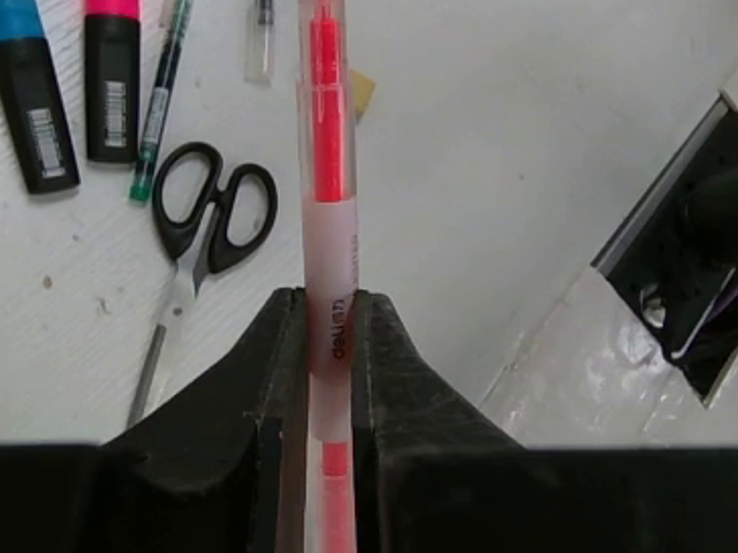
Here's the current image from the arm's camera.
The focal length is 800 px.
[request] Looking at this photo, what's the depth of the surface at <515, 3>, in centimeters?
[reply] About 52.3 cm
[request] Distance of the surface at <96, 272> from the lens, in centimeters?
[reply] About 37.8 cm
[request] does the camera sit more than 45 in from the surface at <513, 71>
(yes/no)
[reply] No
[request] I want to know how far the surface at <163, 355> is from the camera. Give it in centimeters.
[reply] About 38.4 cm
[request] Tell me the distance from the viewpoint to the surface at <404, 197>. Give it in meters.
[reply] About 0.460 m
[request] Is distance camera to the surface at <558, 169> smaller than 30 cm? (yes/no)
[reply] No
